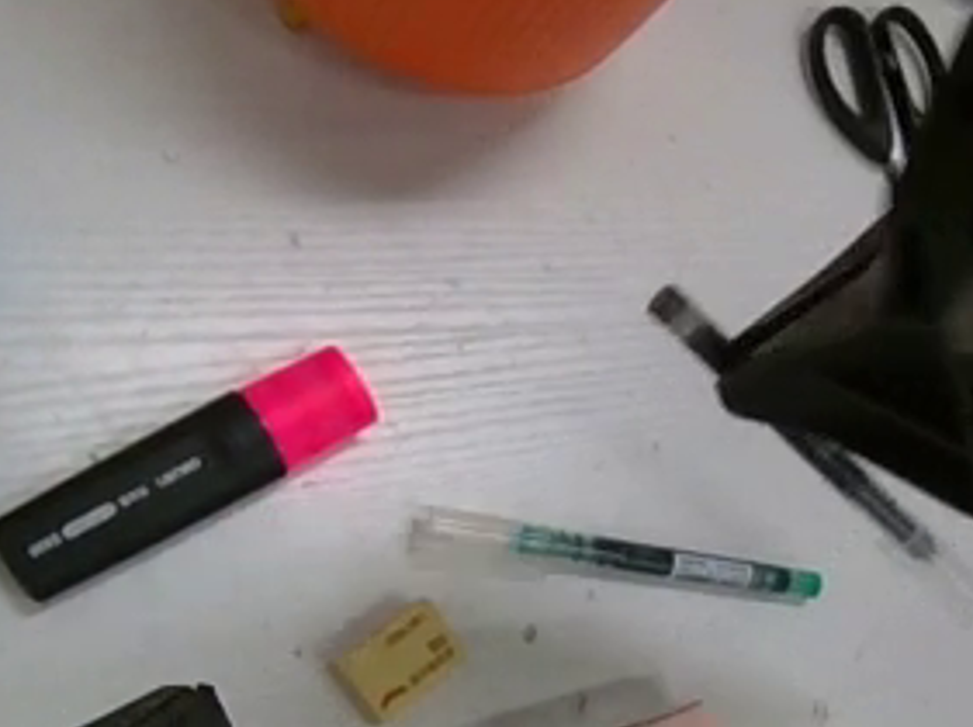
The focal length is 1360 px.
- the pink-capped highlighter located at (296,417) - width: 0.025m
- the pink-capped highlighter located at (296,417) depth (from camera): 0.369m
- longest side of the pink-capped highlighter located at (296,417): 0.103m
